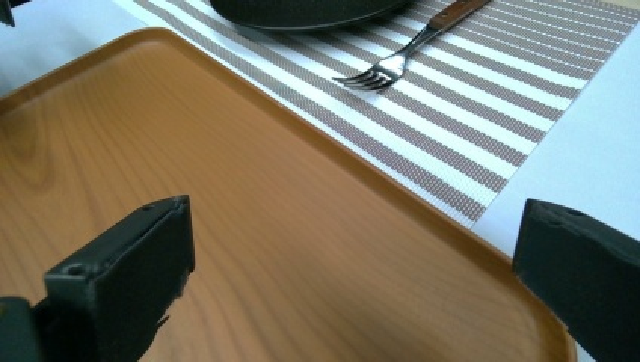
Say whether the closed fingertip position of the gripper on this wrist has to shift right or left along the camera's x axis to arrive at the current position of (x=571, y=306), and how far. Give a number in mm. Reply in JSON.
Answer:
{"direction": "right", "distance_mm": 48}

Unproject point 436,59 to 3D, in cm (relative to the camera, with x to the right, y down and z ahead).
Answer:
(8.8, -9.1, 24.4)

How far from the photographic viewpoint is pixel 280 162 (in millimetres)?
200

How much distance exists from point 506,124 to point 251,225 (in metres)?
0.165

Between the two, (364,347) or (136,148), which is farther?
(136,148)

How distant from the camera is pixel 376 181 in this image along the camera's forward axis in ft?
0.580

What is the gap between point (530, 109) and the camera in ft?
0.675

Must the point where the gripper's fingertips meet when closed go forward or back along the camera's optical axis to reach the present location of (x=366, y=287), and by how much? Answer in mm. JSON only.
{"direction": "forward", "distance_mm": 38}

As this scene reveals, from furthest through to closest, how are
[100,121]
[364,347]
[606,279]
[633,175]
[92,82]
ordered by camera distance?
[92,82]
[100,121]
[633,175]
[364,347]
[606,279]

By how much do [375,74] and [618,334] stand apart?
8.15 inches

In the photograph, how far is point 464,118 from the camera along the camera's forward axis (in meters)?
0.208

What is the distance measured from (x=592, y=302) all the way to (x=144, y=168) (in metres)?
0.225

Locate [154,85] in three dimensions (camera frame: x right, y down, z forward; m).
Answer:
(-0.132, -0.077, 0.261)

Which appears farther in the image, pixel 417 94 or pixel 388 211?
pixel 417 94

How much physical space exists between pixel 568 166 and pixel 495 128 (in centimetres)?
4.3

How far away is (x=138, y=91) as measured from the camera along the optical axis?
0.852ft

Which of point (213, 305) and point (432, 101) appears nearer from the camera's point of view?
point (213, 305)

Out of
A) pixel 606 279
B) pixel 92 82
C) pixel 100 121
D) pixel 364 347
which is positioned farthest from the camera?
pixel 92 82

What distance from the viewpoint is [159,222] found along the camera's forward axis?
0.072 meters

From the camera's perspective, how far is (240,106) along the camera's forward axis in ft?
0.764

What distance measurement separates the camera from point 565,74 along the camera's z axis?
22.0 cm

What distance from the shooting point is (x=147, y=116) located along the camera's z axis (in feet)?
0.787

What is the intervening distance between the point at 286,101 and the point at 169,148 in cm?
8.6

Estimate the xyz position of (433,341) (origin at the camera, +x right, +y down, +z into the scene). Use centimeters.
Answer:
(4.7, 6.7, 13.5)

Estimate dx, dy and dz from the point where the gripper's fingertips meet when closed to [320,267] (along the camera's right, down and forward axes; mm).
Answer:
(-8, 36, 47)

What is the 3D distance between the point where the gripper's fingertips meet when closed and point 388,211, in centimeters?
6.6

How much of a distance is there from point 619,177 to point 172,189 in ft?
0.815
